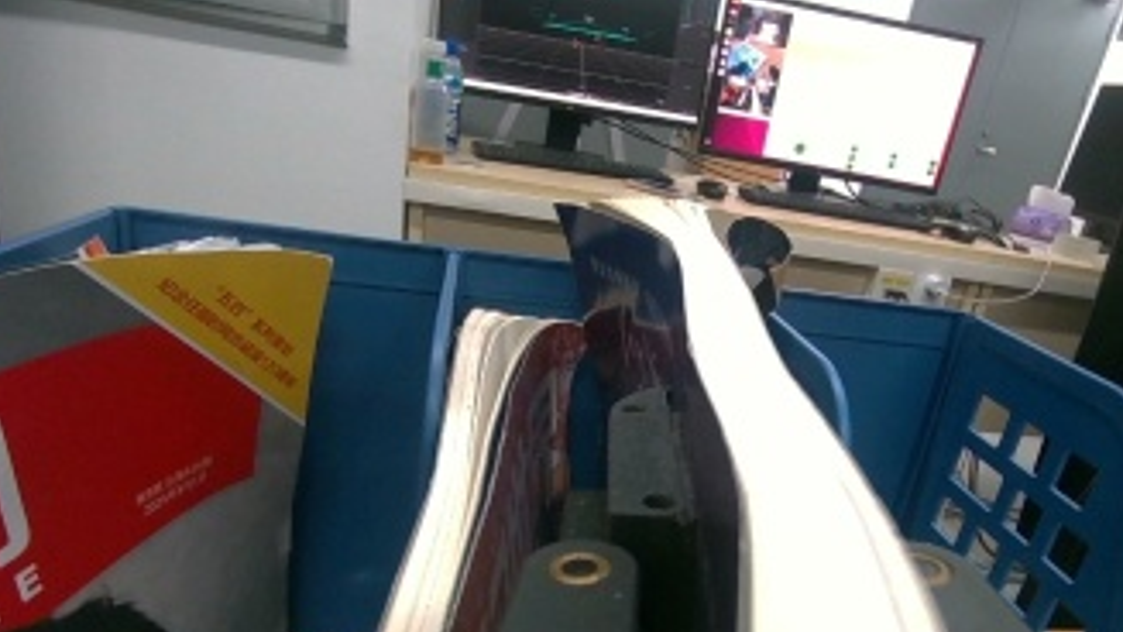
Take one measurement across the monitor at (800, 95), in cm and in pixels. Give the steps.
Actual size: about 61.0 cm
Opposite edges: (715, 78), (957, 128)
Size in pixels = sqrt((957 - 715)^2 + (128 - 78)^2) = 247 px
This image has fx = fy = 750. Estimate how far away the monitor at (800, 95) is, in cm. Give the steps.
Depth = focal length * actual size / size in pixels = 750 * 61.0 / 247 = 185.2 cm
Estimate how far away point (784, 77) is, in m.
1.71
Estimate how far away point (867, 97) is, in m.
1.74
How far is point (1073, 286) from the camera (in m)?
1.61
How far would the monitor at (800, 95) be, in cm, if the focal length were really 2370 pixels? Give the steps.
Depth = focal length * actual size / size in pixels = 2370 * 61.0 / 247 = 585.3 cm
